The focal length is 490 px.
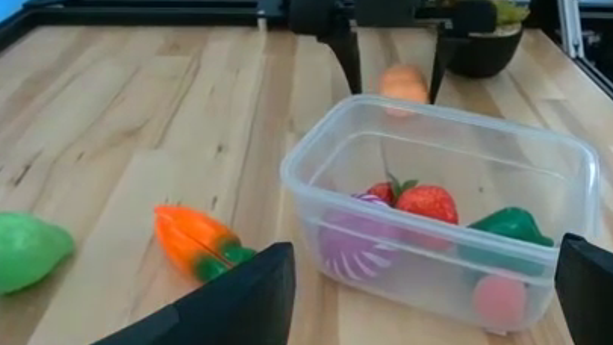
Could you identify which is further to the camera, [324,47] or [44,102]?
[324,47]

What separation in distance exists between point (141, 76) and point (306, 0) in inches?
9.25

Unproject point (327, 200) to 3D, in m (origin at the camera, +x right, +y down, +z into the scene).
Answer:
(0.012, 0.015, 0.259)

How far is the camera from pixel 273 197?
0.40m

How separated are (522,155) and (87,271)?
0.30 metres

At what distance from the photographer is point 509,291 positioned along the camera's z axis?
243 mm

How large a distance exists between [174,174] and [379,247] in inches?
8.83

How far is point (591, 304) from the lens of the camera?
3.28 inches

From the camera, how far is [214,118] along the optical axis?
0.50 meters

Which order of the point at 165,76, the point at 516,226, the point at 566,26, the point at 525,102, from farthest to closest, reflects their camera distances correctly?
the point at 566,26, the point at 165,76, the point at 525,102, the point at 516,226

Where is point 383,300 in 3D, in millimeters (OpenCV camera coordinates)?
(49, 81, 305)

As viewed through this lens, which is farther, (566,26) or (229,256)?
(566,26)

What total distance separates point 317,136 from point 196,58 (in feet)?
1.21

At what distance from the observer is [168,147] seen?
18.27 inches

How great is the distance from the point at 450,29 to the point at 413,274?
0.25 m

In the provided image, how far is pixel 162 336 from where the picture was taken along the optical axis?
0.221 ft

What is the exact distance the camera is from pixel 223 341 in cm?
7.2

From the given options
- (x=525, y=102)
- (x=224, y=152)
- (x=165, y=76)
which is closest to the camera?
(x=224, y=152)

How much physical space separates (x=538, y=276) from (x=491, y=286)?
28mm

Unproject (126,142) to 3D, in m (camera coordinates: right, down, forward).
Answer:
(-0.161, -0.027, 0.474)

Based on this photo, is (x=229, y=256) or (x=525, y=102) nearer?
(x=229, y=256)

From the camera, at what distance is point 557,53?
24.72 inches

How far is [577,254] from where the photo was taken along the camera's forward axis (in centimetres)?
9.0
